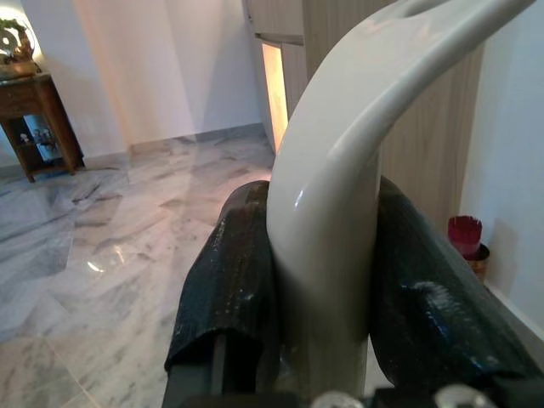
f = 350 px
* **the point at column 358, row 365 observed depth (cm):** 8
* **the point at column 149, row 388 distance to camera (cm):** 91
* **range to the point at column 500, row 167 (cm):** 84
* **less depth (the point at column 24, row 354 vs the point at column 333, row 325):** point at column 333, row 325
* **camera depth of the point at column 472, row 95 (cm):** 86
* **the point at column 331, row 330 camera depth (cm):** 7
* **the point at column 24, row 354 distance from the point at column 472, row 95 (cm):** 149
